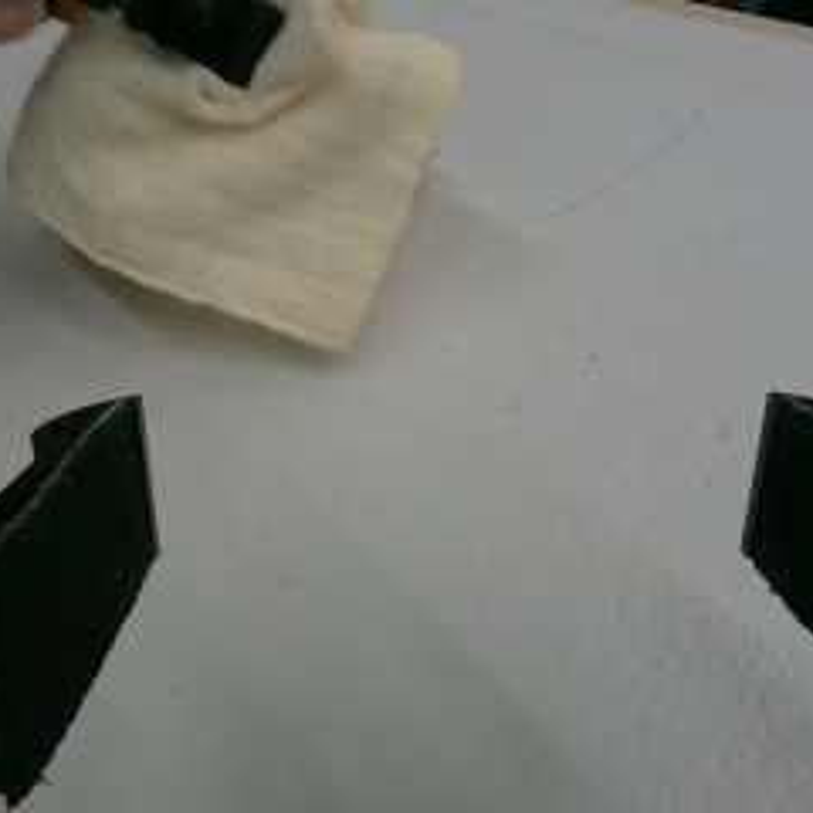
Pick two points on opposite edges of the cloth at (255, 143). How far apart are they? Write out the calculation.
Physical size ≈ 11.6 cm
Edge pixels: (51, 60), (409, 206)
Apparent size = sqrt((409 - 51)^2 + (206 - 60)^2) = 387 px
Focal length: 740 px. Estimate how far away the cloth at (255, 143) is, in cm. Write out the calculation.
Depth = focal length * physical size / apparent size = 740 * 11.6 / 387 = 22.2 cm
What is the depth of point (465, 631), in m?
0.160
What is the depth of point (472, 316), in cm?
23.7
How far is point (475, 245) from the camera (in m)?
0.265
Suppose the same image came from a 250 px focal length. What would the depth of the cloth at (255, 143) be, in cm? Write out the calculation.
Depth = focal length * physical size / apparent size = 250 * 11.6 / 387 = 7.5 cm
